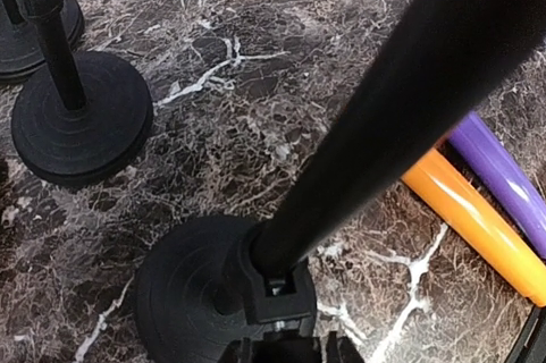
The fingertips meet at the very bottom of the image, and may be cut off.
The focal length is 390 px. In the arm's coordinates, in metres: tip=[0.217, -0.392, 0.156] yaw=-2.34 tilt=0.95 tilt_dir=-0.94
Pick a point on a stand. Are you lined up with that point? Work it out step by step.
Stand: pixel (7, 56)
Going straight down, the gripper lands at: (290, 354)
Error right in the picture ≈ -0.199 m
Error up in the picture ≈ 0.193 m
Picture right, in the arm's axes = (cos(yaw), sin(yaw)) = (cos(-2.34), sin(-2.34)) = (-0.696, -0.718)
Picture up, in the arm's axes = (-sin(yaw), cos(yaw)) = (0.718, -0.696)
Move = error right × picture right + error up × picture up = -0.199 × (-0.696, -0.718) + 0.193 × (0.718, -0.696) = (0.277, 0.009) m
Goal = tip + move = (0.217, -0.392) + (0.277, 0.009) = (0.494, -0.383) m
Distance to move = √(0.277² + 0.009²) = 0.277 m
Lined up (within 0.02 m)? 0.277 ≥ 0.02, so no
